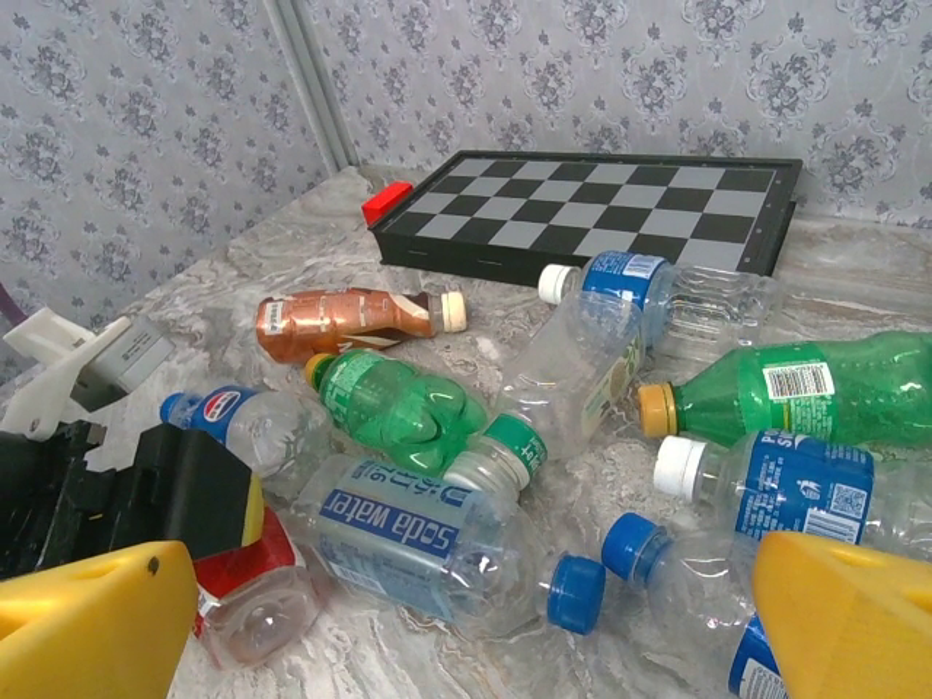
In the photo, is the blue-labelled bottle at <693, 575> right or left of the green bottle at <402, 411>?
A) left
B) right
B)

In this wrist photo, which way must the white bottle cap at <680, 455> be shifted sideways to sit at the horizontal centre?
A) left
B) right
A)

What depth direction, closer to the camera or farther from it, takes the blue-labelled bottle at <693, 575> to the green bottle at <402, 411>?
A) farther
B) closer
A)

Does the gripper overshoot the white bottle cap at <680, 455> with its fingertips when it advances 3 inches in its pointing direction?
A) No
B) Yes
A)

In this photo, would you say the blue-labelled bottle at <693, 575> is down or up from the green bottle at <402, 411>?
A) up
B) down
B)

